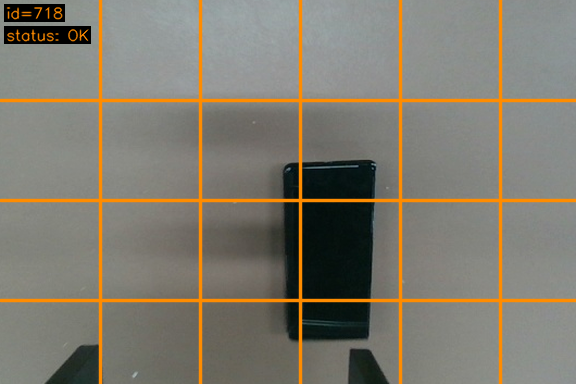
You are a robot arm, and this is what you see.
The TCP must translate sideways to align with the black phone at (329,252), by 7.2 centimeters right.
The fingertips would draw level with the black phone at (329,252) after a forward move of 18.2 centimeters.
